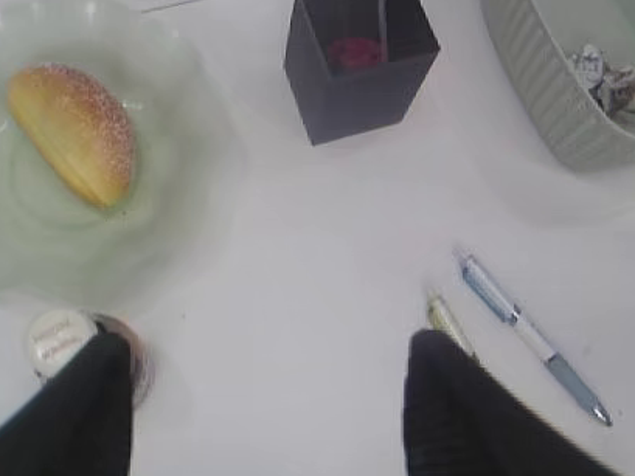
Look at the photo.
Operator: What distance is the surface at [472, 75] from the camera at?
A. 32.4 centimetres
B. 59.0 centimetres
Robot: B
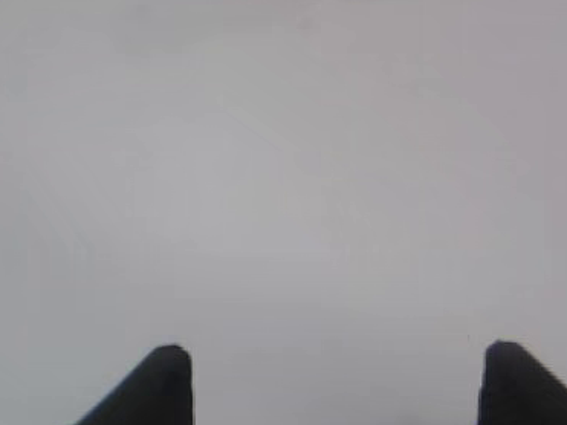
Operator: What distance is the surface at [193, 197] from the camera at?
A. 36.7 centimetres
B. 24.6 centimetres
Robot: A
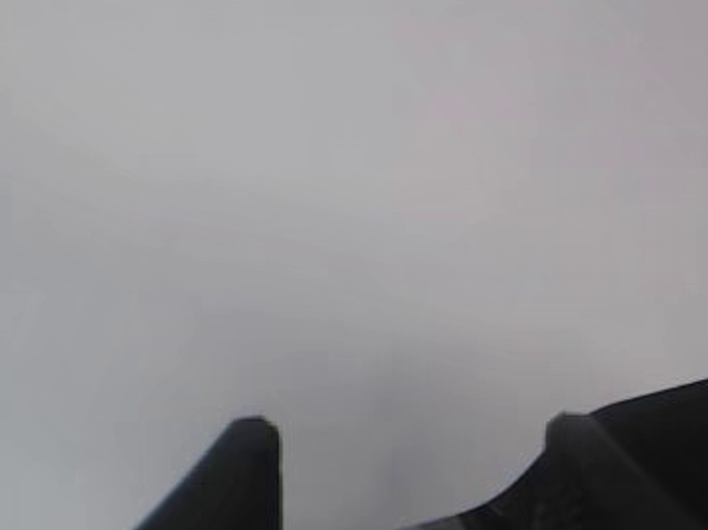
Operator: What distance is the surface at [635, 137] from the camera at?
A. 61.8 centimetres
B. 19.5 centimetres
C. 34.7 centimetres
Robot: C
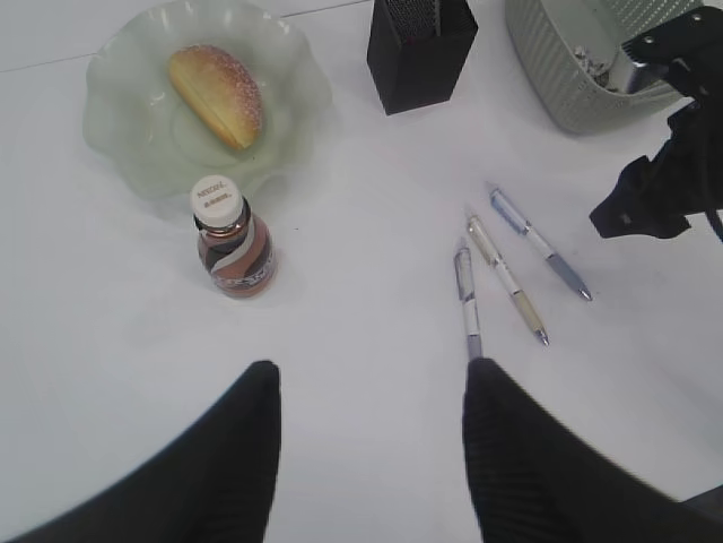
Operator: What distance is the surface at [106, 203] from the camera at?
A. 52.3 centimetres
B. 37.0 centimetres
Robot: A
